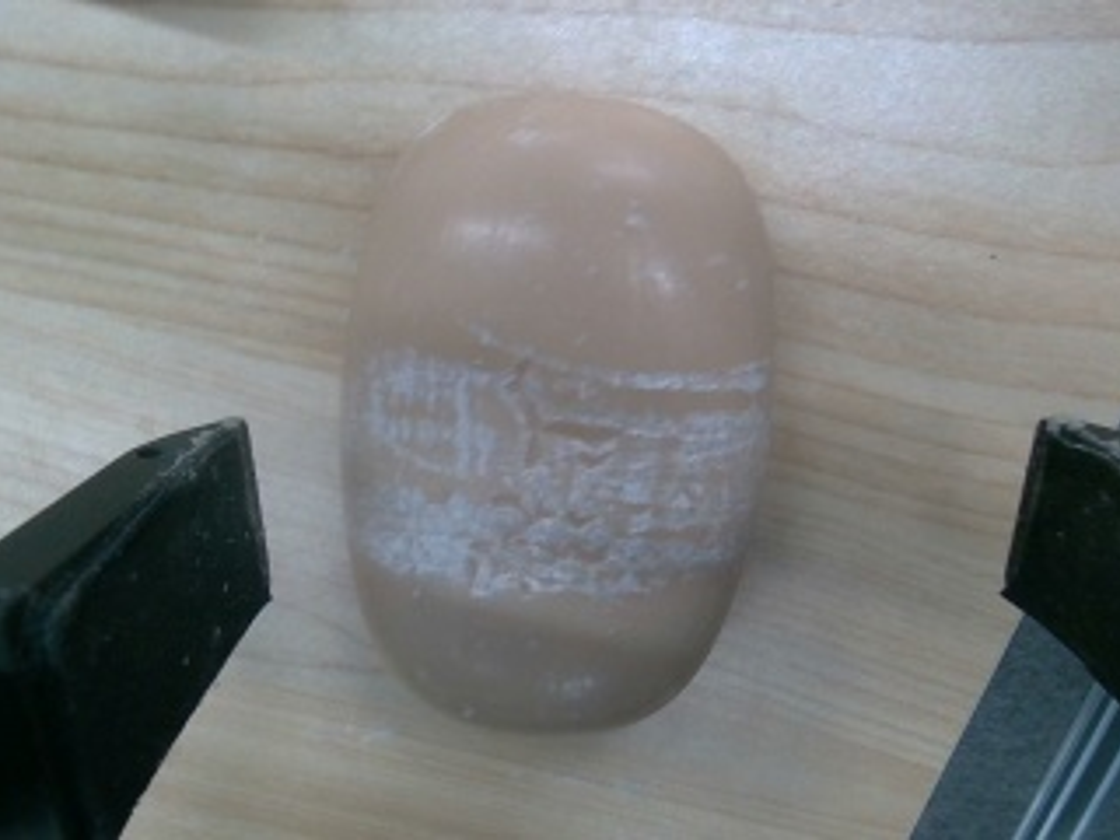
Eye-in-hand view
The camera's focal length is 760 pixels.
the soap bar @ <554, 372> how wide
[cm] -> 5.4 cm.
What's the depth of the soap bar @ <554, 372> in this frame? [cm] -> 8.0 cm.
